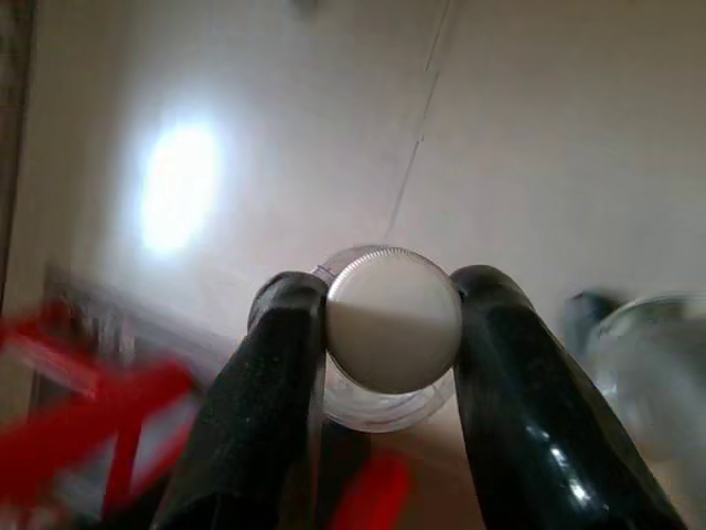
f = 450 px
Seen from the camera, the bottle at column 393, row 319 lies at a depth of 8.4 cm.
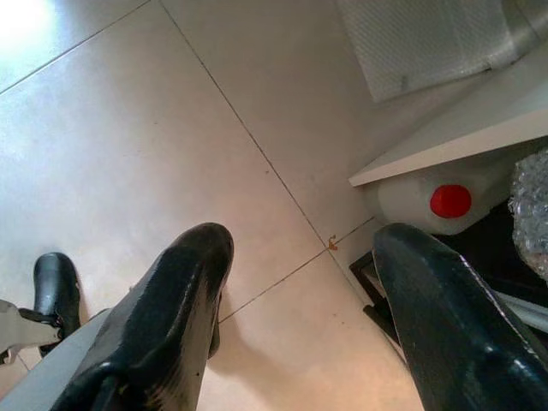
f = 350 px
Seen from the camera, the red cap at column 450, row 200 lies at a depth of 47.5 cm.
